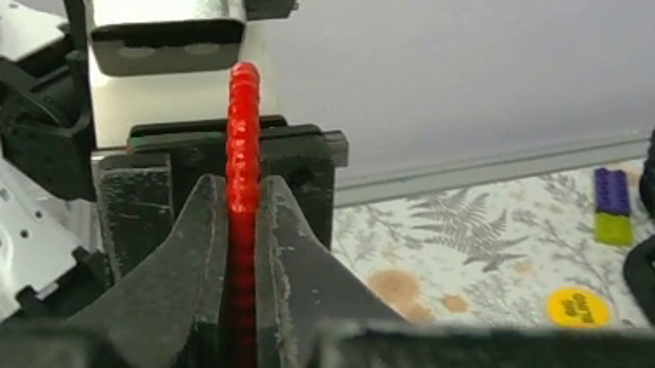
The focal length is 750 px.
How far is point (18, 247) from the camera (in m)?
0.493
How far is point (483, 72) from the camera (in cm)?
85.4
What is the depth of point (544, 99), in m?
0.886
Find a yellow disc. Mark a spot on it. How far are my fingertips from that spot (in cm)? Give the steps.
Where the fingertips would meet: at (242, 193), depth ≈ 14.9 cm
Yellow disc: at (579, 308), depth ≈ 64.2 cm
Ahead = object depth − fingertip depth = 64.2 − 14.9 = 49.3 cm
Right of the fingertips ≈ 28.6 cm
Down from the fingertips ≈ 16.0 cm
Distance = √(ahead² + right² + down²) = √(49.3² + 28.6² + 16.0²) = 59.2 cm
